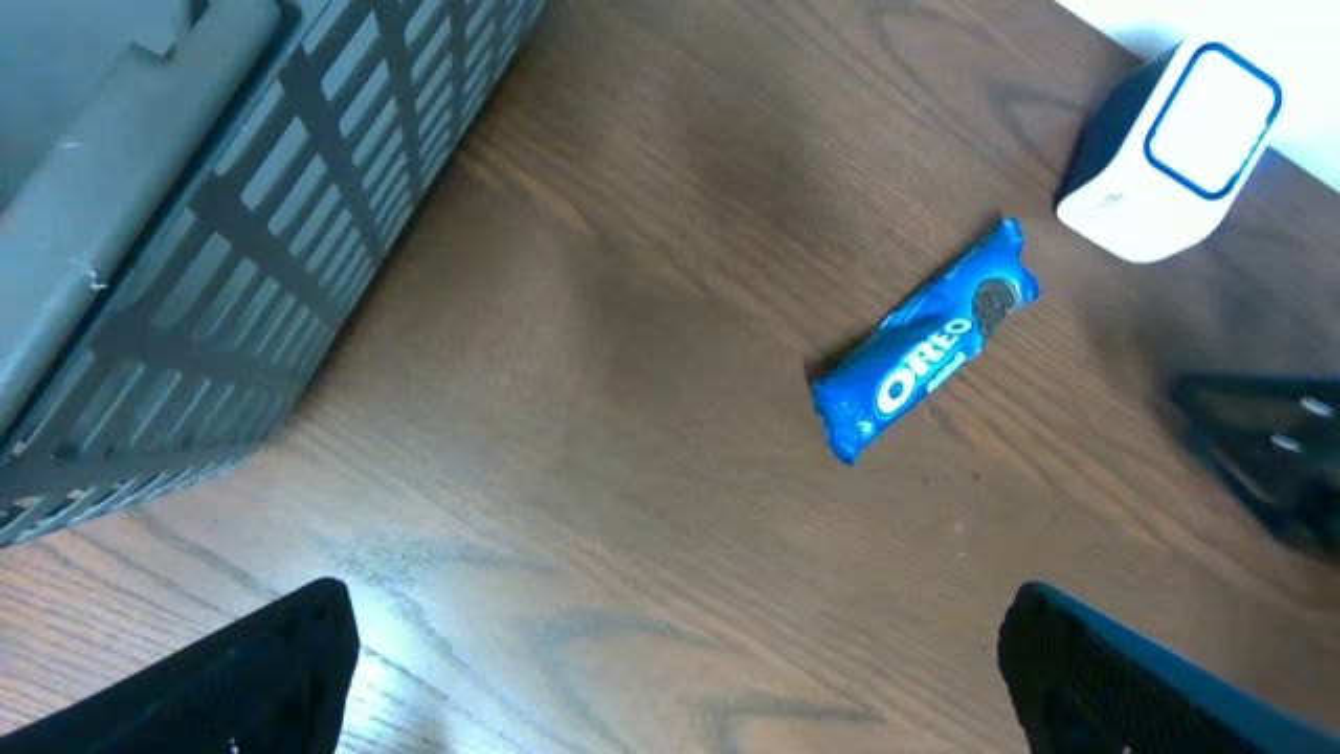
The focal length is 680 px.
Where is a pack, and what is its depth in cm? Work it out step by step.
Pixel: (928, 342)
Opposite edges: (898, 307), (955, 371)
Size in pixels = √((955 − 898)² + (371 − 307)²) = 86 px
Physical size ≈ 5.5 cm
Distance = focal length × physical size ÷ size in pixels = 680 × 5.5 ÷ 86 = 43.5 cm
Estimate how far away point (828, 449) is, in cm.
43.0
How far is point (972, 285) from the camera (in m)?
0.432
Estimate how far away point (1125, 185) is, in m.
0.440
